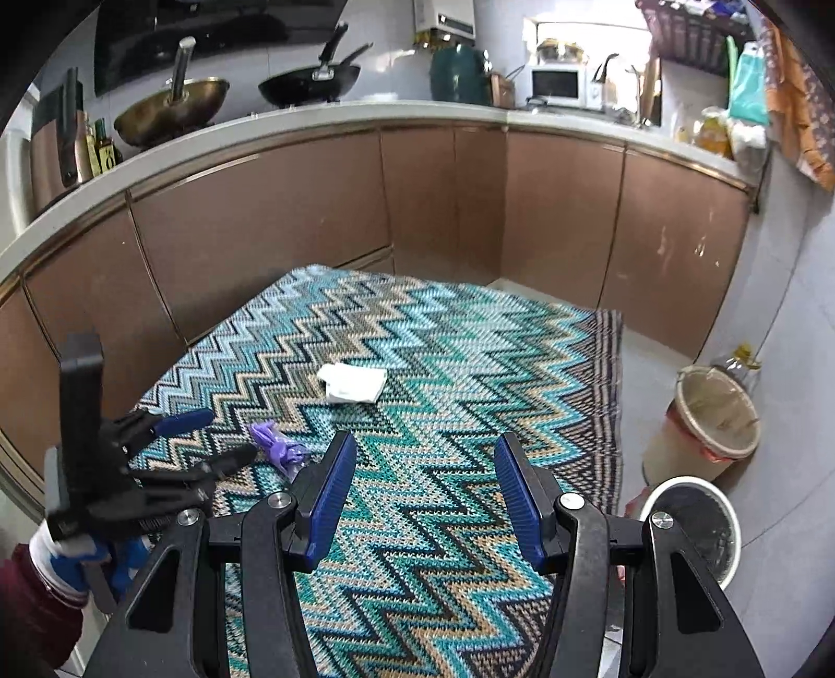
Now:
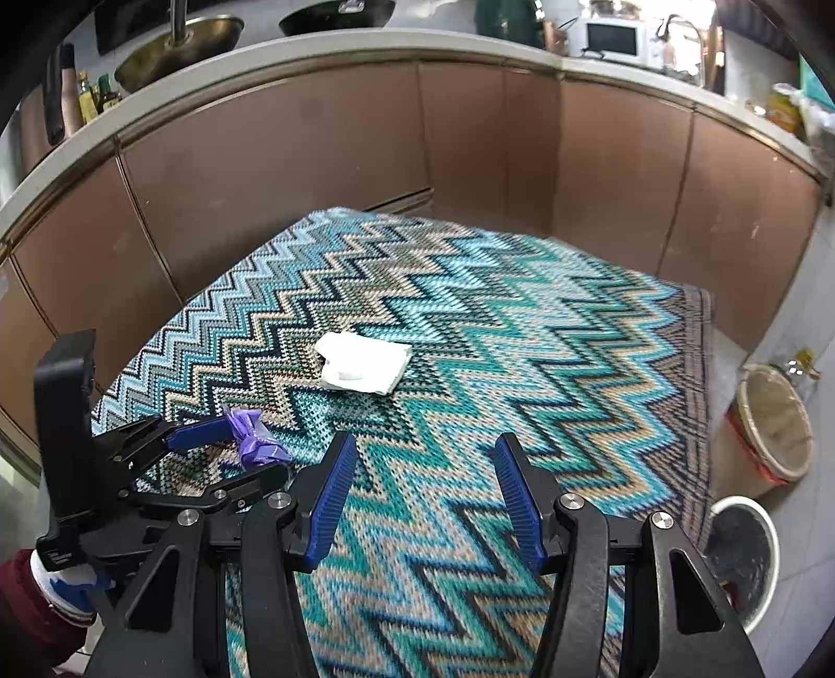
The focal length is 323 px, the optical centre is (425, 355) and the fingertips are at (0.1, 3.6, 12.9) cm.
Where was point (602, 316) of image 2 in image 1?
[526, 340]
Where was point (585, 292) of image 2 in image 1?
[514, 324]
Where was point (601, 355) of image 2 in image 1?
[524, 368]
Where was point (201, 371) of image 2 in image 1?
[221, 398]
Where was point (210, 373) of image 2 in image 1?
[229, 399]
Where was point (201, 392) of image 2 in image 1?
[225, 414]
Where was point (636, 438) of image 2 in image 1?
[552, 419]
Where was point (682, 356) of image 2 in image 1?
[592, 361]
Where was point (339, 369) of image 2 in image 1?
[338, 387]
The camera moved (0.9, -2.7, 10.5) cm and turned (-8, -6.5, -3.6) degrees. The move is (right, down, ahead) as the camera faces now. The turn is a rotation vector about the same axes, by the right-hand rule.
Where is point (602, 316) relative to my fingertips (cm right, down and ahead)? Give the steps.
Same point in image 1: (526, 340)
Lens distortion: too large to triangulate
Estimated depth ≈ 27.0 cm
Right of the camera ≈ 16.7 cm
Down from the camera ≈ -3.7 cm
Offset = (right, down, depth) - fingertips = (16.7, -3.7, 27.0) - (0.1, 3.6, 12.9) = (16.6, -7.3, 14.1) cm
Is that point where the fingertips would close? no
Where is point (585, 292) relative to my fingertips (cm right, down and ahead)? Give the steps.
Same point in image 1: (514, 324)
Lens distortion: too large to triangulate
Estimated depth ≈ 29.5 cm
Right of the camera ≈ 16.3 cm
Down from the camera ≈ -6.4 cm
Offset = (right, down, depth) - fingertips = (16.3, -6.4, 29.5) - (0.1, 3.6, 12.9) = (16.2, -10.0, 16.6) cm
Is that point where the fingertips would close? no
